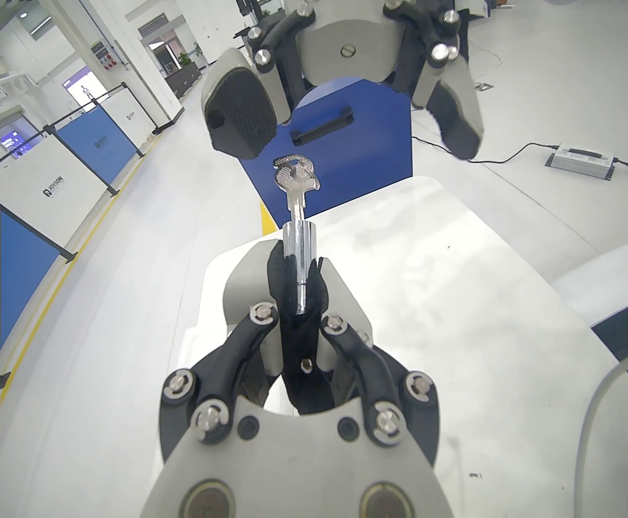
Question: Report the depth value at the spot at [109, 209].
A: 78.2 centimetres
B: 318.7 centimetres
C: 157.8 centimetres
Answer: B: 318.7 centimetres

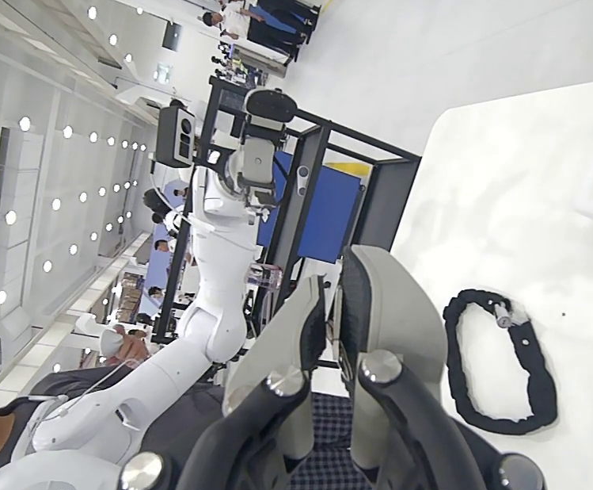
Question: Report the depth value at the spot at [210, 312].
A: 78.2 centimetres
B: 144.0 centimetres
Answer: A: 78.2 centimetres

